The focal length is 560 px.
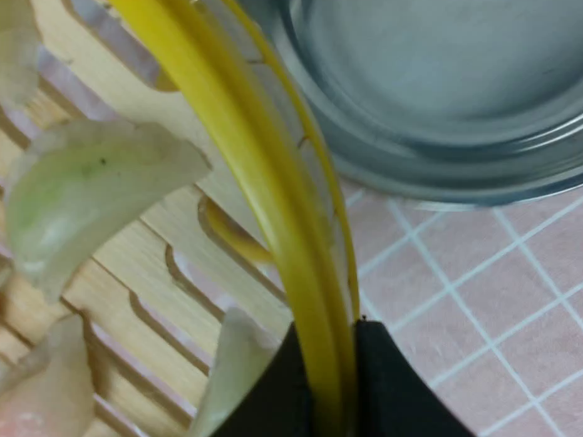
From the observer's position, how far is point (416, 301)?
31.2 cm

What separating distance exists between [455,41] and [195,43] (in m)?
0.26

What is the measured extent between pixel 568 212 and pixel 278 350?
0.794 feet

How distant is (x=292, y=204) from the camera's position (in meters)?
0.07

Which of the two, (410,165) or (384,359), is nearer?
(384,359)

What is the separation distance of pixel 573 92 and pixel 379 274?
139mm

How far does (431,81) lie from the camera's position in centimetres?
30.2

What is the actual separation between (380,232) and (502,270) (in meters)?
0.07

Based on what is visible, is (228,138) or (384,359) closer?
(228,138)

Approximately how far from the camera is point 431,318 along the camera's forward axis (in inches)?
12.20

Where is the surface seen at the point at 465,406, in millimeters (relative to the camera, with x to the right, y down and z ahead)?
(96, 104, 306)

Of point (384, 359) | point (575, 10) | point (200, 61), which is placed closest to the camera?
point (200, 61)

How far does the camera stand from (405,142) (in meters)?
0.31

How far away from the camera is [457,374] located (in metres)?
0.31

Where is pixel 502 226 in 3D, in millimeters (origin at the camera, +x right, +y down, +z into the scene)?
(115, 4, 303)

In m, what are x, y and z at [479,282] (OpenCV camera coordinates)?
(0.104, 0.035, 0.307)

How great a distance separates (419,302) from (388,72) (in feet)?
0.42

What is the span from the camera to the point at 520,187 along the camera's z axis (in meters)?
0.29

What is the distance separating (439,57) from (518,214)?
95 millimetres

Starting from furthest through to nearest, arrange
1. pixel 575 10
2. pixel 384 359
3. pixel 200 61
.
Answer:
1. pixel 575 10
2. pixel 384 359
3. pixel 200 61

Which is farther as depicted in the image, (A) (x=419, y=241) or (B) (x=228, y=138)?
(A) (x=419, y=241)

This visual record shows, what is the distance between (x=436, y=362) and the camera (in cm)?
30.9

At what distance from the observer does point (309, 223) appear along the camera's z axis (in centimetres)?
7.3
